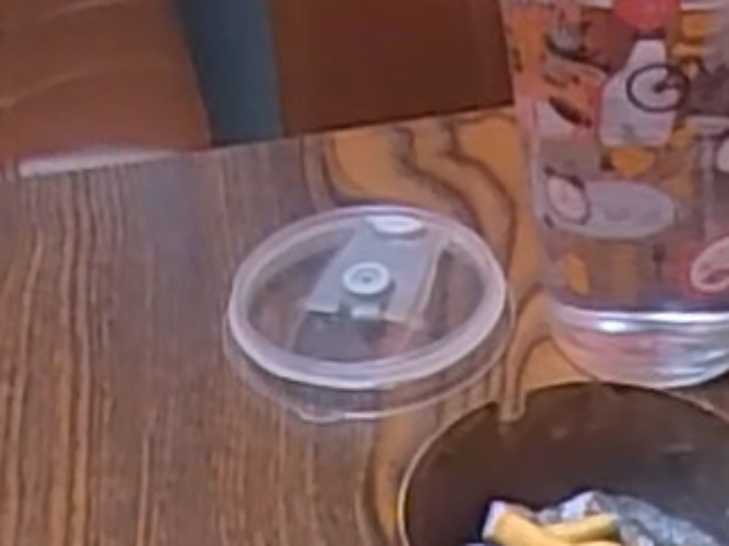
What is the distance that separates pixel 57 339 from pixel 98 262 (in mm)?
38

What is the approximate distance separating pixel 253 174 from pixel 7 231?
0.09 metres

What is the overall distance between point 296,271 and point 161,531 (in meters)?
0.11

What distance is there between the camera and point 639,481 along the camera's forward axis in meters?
0.38

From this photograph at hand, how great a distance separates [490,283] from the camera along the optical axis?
0.46 m

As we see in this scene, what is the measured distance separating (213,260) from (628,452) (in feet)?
0.57

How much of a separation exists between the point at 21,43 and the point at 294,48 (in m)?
0.26

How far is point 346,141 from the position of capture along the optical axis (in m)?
0.56

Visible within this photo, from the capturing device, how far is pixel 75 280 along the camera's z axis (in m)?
0.50

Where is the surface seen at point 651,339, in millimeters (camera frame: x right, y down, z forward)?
(83, 19, 447)

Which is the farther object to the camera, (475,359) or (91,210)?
(91,210)

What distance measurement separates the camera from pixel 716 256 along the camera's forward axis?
1.318 ft

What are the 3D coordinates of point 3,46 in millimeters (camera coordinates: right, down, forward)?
(-320, -200, 1381)

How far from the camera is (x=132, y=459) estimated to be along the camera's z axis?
430mm

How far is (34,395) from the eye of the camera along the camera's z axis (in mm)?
452

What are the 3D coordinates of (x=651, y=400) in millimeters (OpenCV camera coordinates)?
(66, 30, 359)

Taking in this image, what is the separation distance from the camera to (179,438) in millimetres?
432

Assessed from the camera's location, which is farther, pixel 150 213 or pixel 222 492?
pixel 150 213

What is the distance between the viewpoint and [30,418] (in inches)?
17.53

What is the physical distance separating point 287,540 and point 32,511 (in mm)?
71
